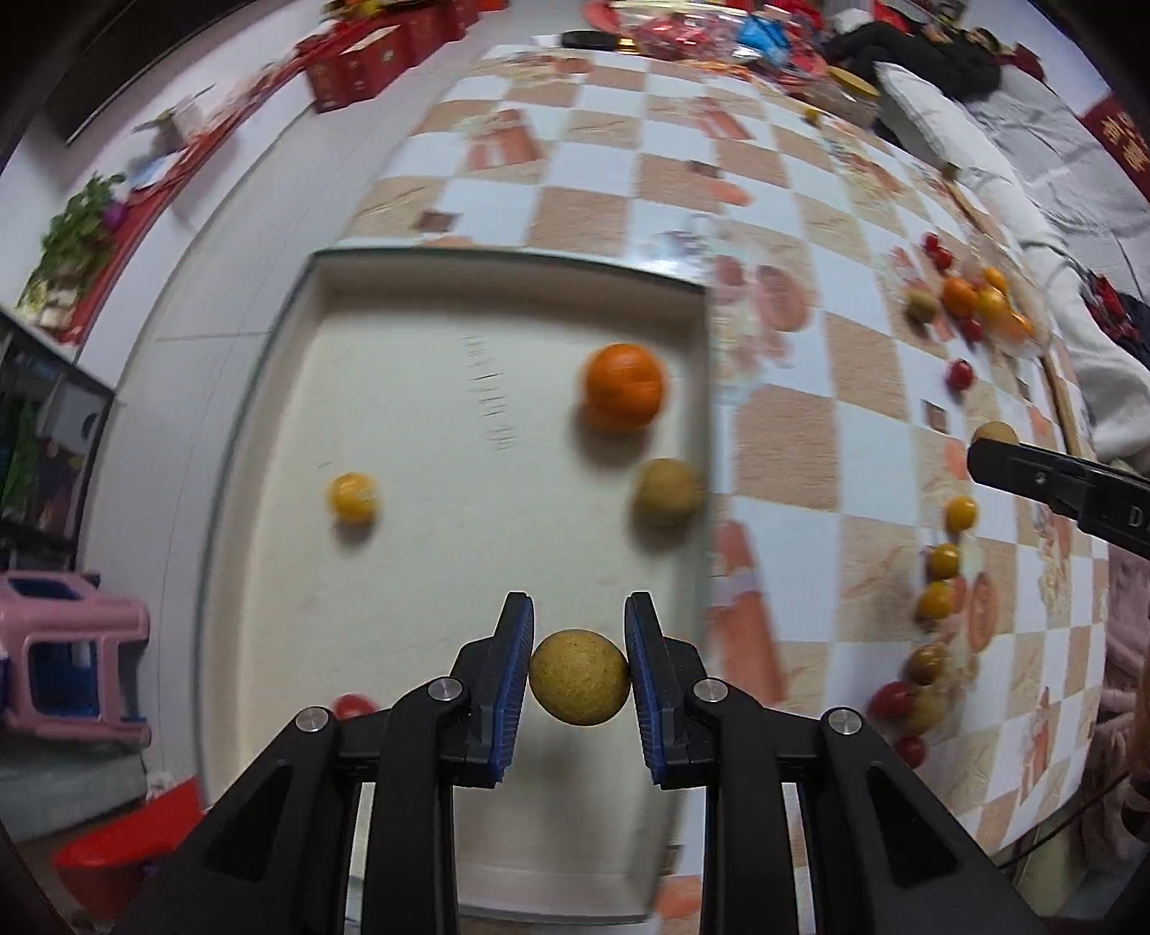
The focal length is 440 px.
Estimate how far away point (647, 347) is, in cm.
21.8
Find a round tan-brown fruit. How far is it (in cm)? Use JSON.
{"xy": [578, 677], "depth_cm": 10.3}
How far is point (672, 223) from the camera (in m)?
0.249
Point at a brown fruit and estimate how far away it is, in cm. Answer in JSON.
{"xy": [666, 491], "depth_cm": 17.6}
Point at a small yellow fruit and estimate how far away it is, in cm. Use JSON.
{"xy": [353, 495], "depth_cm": 16.7}
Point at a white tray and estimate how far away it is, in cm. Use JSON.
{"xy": [430, 345], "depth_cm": 20.7}
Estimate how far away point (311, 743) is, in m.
0.057
